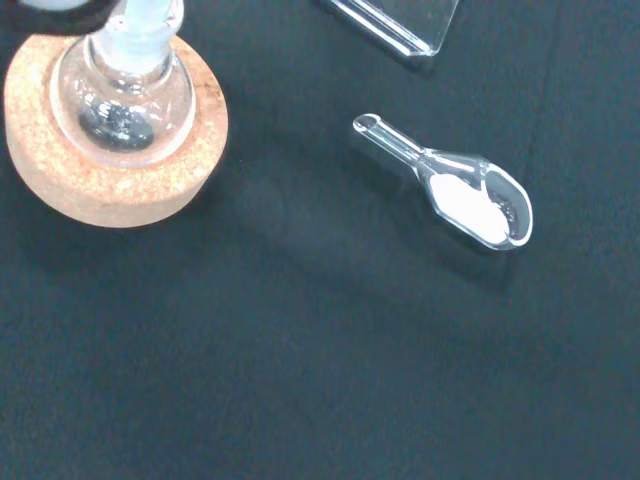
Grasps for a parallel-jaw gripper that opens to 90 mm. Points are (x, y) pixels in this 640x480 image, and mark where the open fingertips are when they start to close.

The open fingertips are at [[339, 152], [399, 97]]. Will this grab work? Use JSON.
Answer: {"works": false, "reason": "off_balance"}

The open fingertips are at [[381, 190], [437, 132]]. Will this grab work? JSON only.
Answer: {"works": true}

